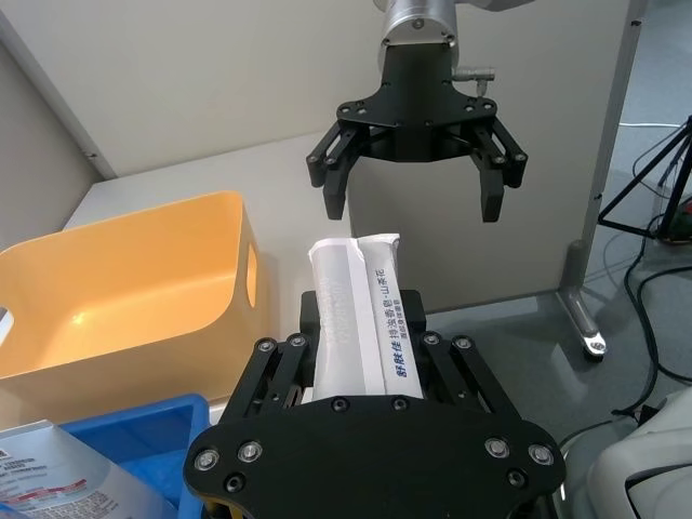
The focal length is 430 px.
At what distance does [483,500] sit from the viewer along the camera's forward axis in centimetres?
8.9

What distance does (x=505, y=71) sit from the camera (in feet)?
2.500

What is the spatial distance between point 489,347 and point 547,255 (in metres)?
0.292

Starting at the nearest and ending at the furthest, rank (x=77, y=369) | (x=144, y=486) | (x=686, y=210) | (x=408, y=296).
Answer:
(x=408, y=296), (x=144, y=486), (x=77, y=369), (x=686, y=210)

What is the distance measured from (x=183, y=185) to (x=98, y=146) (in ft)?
0.615

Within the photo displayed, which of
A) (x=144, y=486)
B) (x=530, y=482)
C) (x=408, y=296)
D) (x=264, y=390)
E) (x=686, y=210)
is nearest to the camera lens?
(x=530, y=482)

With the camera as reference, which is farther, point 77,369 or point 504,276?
point 504,276

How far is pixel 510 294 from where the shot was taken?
1178 mm

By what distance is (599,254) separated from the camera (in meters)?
1.342

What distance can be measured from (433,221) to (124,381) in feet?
2.470

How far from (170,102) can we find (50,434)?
65.4 centimetres

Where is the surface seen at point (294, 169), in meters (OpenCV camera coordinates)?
(-0.086, -0.154, 0.723)

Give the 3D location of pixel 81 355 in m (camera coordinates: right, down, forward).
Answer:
(-0.305, 0.110, 0.487)

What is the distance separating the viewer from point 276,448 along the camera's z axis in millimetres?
102

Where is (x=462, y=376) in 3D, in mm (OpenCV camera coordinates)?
(38, 38, 138)

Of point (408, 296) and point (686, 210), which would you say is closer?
point (408, 296)

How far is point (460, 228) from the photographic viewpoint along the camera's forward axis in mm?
1001

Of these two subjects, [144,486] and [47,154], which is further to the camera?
[47,154]

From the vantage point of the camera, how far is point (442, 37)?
0.926 feet

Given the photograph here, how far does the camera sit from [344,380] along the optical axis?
0.436 ft

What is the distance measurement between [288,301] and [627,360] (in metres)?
0.982

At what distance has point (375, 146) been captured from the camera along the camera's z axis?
24.5cm

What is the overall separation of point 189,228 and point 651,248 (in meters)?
1.407
